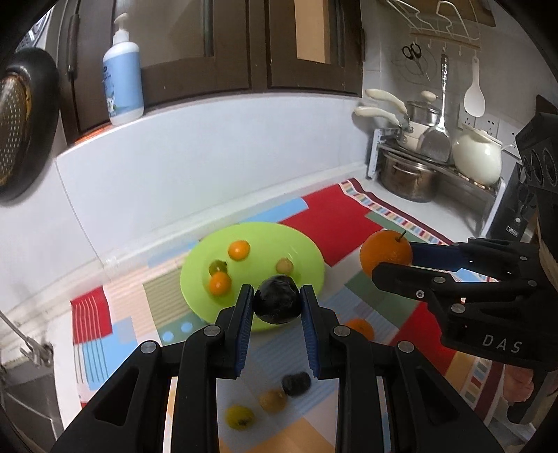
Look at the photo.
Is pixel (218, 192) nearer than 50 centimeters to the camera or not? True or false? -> True
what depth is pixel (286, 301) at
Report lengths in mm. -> 104 millimeters
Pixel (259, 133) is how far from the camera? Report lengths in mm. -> 355 millimeters
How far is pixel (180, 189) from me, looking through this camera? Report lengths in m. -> 0.321 meters
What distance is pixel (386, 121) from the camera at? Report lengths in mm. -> 568 millimeters
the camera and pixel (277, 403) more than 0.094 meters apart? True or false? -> True
